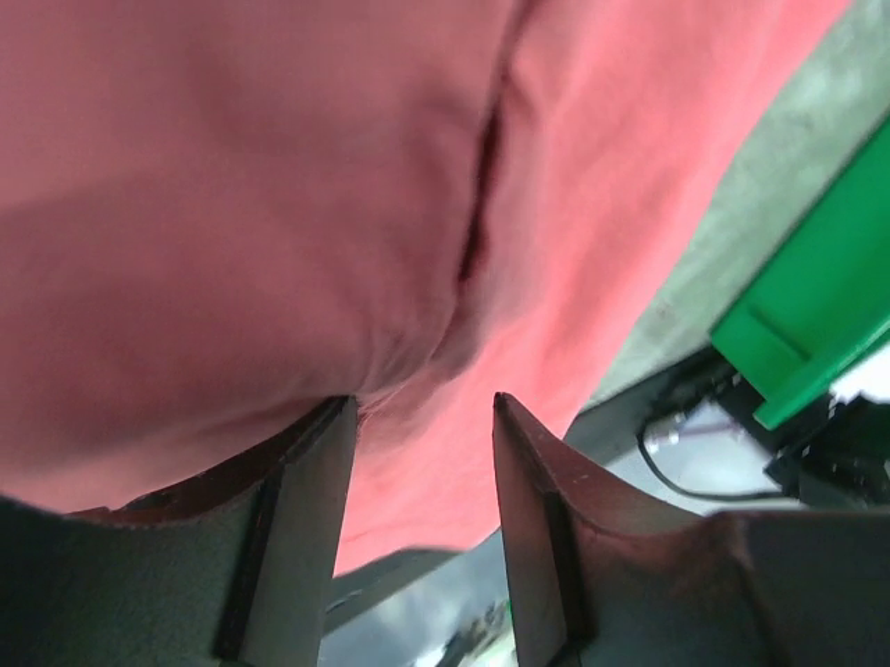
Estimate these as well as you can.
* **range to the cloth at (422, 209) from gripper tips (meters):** 0.055
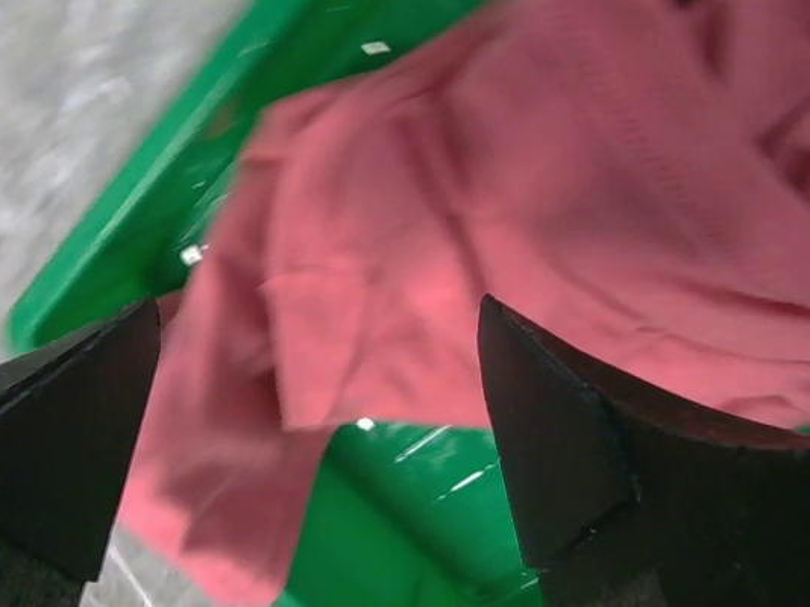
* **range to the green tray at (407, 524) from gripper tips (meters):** 0.157
